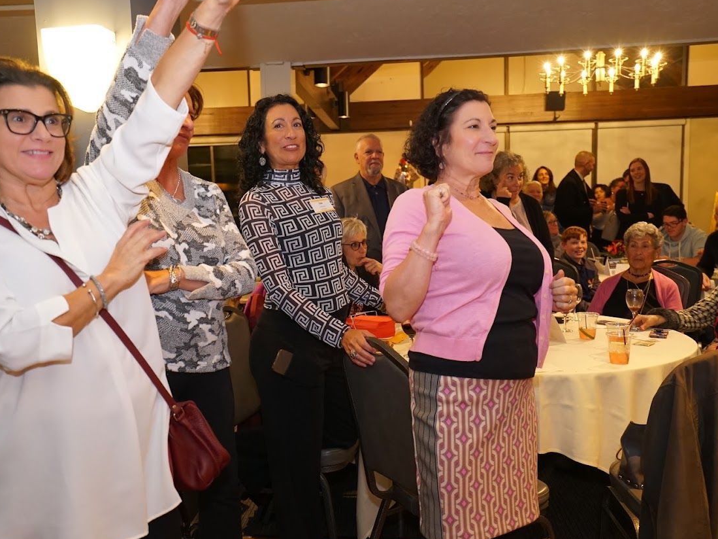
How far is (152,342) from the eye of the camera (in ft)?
5.05

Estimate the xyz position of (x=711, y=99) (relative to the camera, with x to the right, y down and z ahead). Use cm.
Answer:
(587, -284, 1188)

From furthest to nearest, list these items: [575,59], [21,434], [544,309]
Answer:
[575,59] → [544,309] → [21,434]

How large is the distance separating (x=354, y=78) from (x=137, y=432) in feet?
36.3

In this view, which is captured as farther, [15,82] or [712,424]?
[712,424]

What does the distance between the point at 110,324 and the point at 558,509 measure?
2.71 meters

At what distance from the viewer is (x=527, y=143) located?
1245cm

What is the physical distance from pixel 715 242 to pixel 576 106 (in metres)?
6.27

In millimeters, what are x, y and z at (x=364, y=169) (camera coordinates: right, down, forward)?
(39, -763, 5364)

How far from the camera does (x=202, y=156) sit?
1278cm

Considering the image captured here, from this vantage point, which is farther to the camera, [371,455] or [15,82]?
[371,455]

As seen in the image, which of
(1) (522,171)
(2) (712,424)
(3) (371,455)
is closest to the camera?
(2) (712,424)

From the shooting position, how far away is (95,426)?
1.38 metres

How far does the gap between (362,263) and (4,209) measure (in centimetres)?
236

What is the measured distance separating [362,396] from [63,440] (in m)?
1.18

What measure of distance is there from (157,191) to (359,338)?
79 cm

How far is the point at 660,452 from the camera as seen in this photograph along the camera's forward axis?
166 centimetres

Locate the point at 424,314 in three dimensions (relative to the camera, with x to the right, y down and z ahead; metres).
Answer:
(0.18, 0.12, 1.96)

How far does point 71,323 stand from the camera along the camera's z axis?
4.34 feet

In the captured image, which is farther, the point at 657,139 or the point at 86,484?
the point at 657,139

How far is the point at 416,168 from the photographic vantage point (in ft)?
7.21

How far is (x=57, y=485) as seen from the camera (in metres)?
1.37

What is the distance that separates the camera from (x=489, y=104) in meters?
2.13
